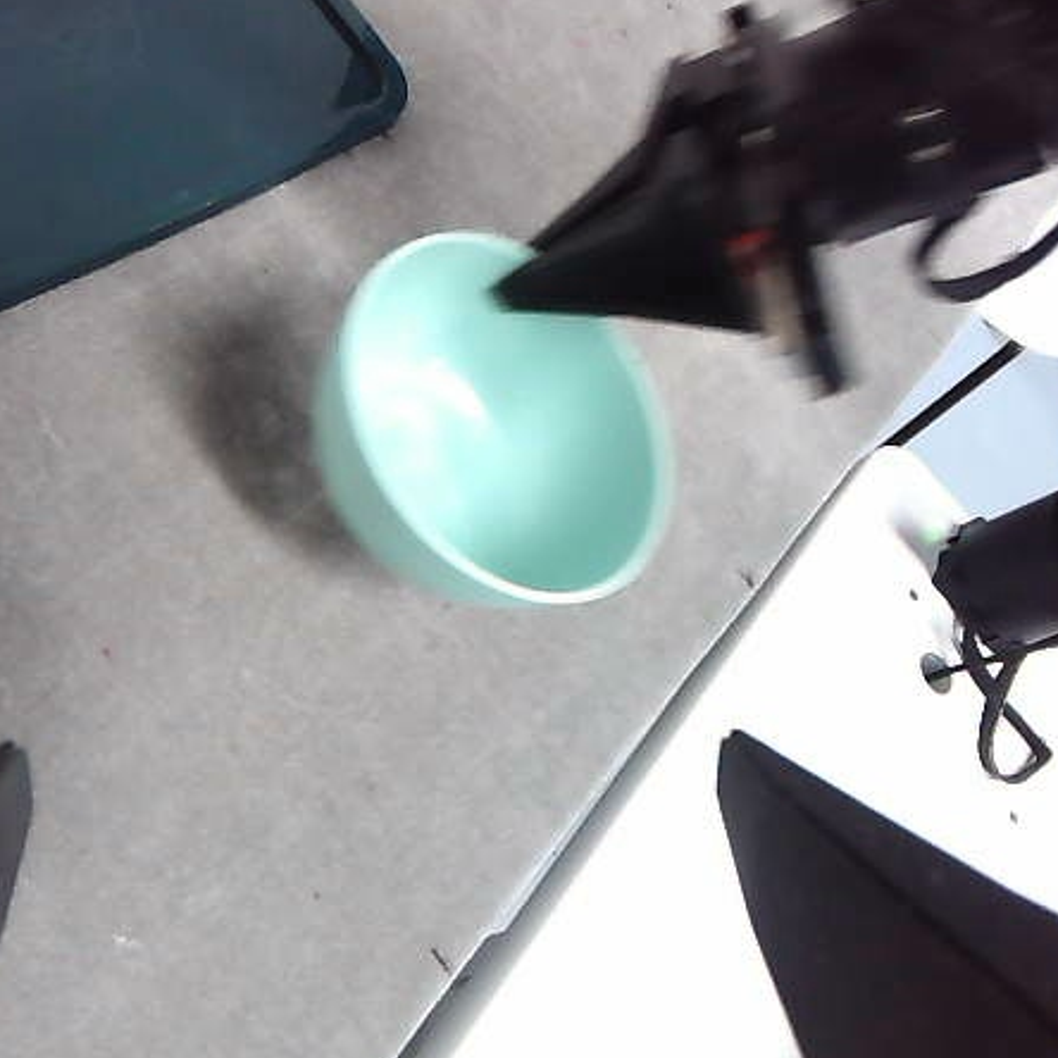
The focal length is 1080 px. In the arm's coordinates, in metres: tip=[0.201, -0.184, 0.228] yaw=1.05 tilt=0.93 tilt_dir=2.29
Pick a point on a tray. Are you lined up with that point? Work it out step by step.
Tray: pixel (5, 101)
Going straight down, the gripper lands at: (71, 966)
Offset right in the image ≈ -0.064 m
Offset up in the image ≈ 0.276 m
Image right, in the arm's axes = (cos(yaw), sin(yaw)) = (cos(1.05), sin(1.05)) = (0.498, 0.867)
Image up, in the arm's axes = (-sin(yaw), cos(yaw)) = (-0.867, 0.498)
Move = offset right × image right + offset up × image up = -0.064 × (0.498, 0.867) + 0.276 × (-0.867, 0.498) = (-0.271, 0.082) m
Target = tip + move = (0.201, -0.184) + (-0.271, 0.082) = (-0.070, -0.102) m
Distance to move = √((-0.271)² + 0.082²) = 0.283 m
Lined up (within 0.02 m)? 0.283 ≥ 0.02, so no
